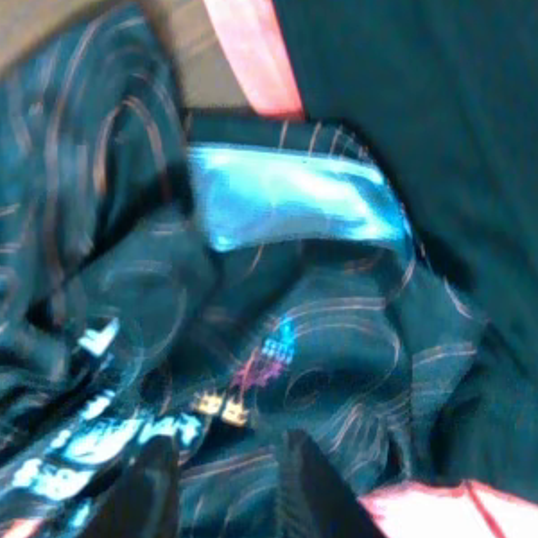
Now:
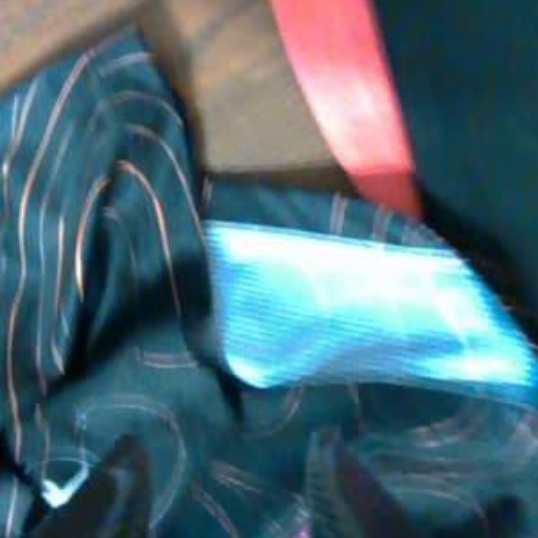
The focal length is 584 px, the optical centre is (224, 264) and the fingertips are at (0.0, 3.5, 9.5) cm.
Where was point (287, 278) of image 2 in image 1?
[247, 181]
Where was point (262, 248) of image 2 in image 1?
[229, 160]
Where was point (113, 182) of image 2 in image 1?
[121, 113]
